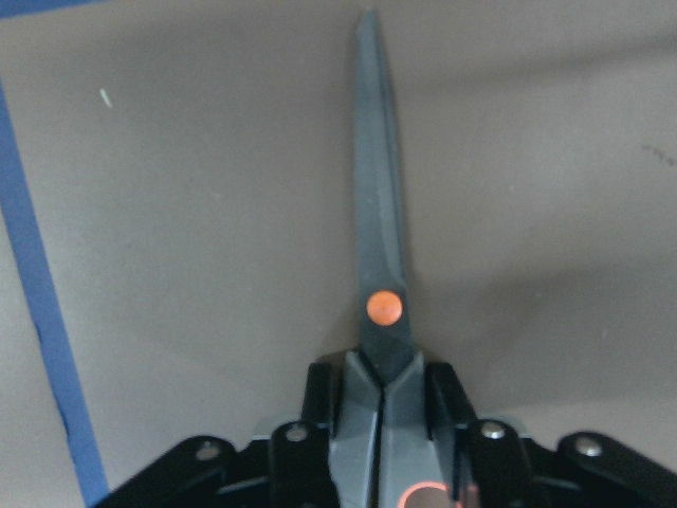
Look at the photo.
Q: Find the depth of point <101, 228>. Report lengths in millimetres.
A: 156mm.
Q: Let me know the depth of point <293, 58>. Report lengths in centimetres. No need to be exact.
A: 14cm.
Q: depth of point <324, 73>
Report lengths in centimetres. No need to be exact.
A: 14cm.
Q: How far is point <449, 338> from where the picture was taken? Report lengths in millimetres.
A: 158mm.
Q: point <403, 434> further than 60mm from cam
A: Yes.
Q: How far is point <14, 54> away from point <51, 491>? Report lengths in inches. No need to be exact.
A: 6in.
